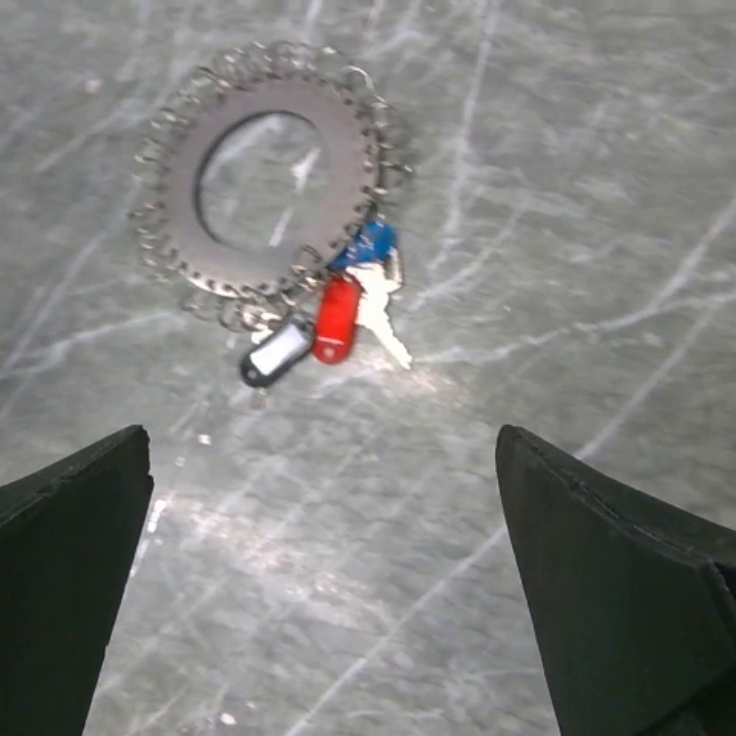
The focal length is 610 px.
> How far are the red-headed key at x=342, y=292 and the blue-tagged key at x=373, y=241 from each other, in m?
0.031 meters
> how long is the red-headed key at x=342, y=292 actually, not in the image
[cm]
4.6 centimeters
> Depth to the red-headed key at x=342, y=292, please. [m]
0.316 meters
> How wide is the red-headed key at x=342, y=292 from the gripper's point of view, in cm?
2.0 centimeters
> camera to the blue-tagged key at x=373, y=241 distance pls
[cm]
31.5 centimeters
